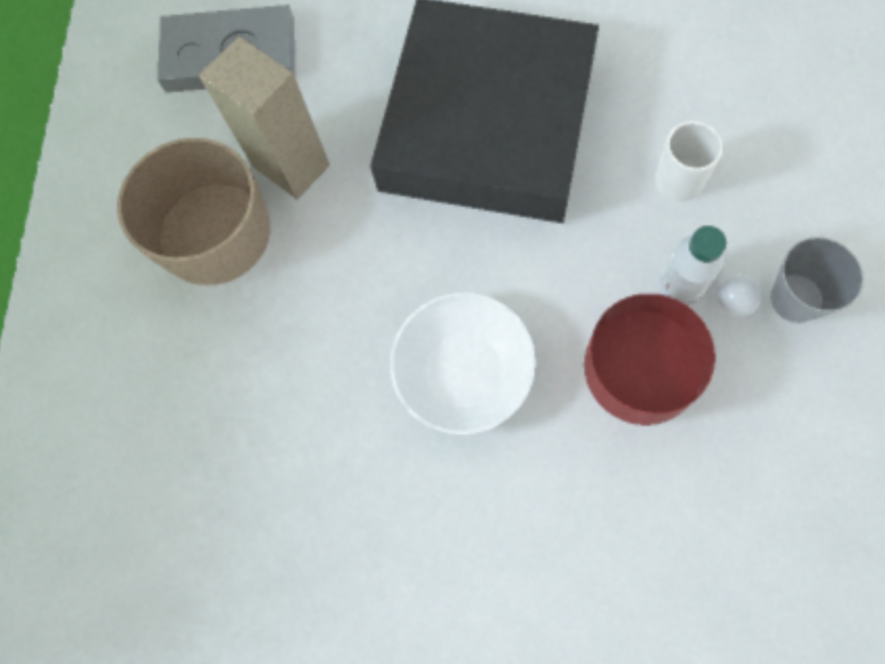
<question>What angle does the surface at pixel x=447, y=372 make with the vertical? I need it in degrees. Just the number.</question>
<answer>90</answer>
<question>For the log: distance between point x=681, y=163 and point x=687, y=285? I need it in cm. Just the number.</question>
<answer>11.7</answer>
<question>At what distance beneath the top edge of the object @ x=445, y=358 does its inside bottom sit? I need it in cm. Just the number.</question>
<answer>3.1</answer>
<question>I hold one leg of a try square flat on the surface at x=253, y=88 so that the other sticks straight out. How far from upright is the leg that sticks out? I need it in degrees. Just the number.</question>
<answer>0</answer>
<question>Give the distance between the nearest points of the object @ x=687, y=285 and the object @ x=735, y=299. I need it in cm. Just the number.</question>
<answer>1.1</answer>
